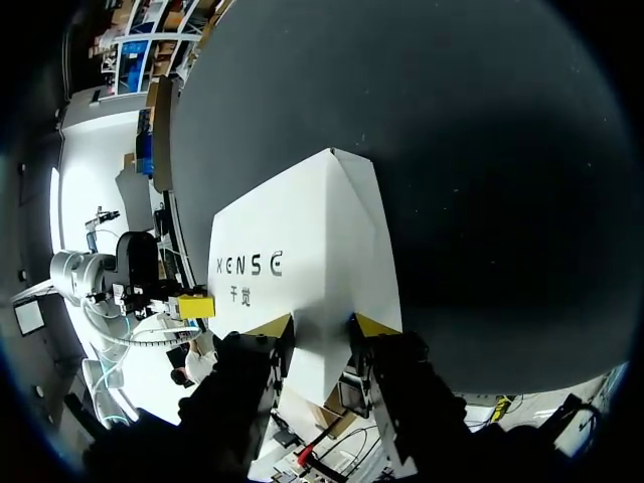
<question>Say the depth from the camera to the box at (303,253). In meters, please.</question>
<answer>Maybe 0.11 m.</answer>
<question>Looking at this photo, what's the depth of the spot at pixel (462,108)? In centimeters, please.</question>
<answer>8 cm, roughly.</answer>
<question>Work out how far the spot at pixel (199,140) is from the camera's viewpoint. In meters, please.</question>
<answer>It's about 0.35 m away.</answer>
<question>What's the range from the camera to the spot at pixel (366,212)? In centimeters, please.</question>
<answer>It's 12 cm away.</answer>
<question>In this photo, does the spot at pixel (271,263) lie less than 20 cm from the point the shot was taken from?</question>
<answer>yes</answer>
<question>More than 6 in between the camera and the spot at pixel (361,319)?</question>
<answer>no</answer>
